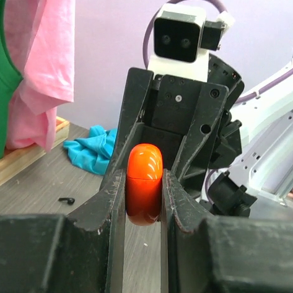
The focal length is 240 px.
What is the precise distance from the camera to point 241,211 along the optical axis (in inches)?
18.29

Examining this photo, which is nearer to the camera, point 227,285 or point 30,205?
point 227,285

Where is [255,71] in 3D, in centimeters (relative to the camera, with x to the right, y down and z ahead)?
(30.0, -20.6, 66.6)

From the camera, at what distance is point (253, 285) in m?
0.031

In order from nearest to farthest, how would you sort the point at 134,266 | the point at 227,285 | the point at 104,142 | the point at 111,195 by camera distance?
the point at 227,285, the point at 111,195, the point at 134,266, the point at 104,142

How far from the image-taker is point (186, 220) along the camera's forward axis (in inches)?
2.94

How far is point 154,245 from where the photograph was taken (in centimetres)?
48.1

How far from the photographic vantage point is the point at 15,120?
461mm

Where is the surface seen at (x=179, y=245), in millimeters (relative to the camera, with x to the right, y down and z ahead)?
(9, 27, 66)

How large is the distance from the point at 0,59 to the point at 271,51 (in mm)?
627

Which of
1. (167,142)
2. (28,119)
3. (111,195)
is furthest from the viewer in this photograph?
(28,119)

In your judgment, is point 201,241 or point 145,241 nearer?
point 201,241

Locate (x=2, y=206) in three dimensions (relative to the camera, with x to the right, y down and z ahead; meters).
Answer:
(-0.268, 0.111, 0.446)

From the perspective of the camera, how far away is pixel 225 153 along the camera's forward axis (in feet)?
1.053

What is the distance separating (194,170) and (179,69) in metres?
0.097

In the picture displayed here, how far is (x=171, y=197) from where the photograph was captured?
99mm

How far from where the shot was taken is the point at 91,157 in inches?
24.22

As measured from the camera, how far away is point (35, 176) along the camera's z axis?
1.766 feet

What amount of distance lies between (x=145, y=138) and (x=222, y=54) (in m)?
0.543

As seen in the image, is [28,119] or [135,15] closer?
[28,119]

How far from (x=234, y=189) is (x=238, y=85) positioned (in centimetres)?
24.8

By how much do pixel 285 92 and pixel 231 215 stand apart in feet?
0.816

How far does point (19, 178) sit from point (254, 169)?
486 mm
